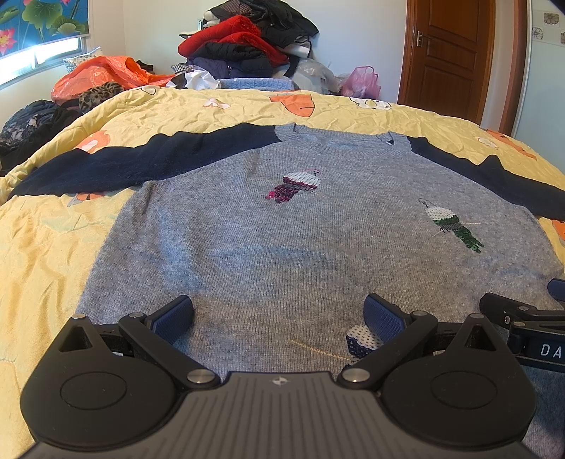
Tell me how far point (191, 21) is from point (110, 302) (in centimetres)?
259.6

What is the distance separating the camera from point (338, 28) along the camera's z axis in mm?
1625

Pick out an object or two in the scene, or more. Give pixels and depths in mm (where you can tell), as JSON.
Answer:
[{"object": "orange bag", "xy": [95, 76], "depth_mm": 585}, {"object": "yellow bedspread", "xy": [46, 247]}, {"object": "wooden door", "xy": [456, 57], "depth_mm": 1490}, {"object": "sweater", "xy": [283, 226], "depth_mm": 191}]

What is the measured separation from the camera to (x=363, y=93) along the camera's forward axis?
1685mm

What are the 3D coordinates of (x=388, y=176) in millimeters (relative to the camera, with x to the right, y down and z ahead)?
(118, -62, 261)

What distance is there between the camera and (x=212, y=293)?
0.145 meters

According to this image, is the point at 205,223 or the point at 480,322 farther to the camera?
the point at 205,223

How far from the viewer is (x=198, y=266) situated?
0.527 feet

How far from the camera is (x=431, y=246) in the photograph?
177mm

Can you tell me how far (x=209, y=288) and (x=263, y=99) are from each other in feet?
1.567

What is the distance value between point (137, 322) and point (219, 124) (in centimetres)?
37.0

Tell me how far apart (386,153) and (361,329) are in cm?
26.3

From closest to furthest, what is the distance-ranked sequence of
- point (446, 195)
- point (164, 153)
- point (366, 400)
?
point (366, 400) < point (446, 195) < point (164, 153)

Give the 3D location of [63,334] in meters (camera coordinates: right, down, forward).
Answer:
(-0.072, 0.034, 0.062)

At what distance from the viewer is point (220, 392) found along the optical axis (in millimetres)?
52

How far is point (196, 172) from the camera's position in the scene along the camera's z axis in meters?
0.253

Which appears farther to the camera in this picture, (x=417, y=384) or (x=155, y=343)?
(x=155, y=343)

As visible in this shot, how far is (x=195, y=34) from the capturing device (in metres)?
1.307
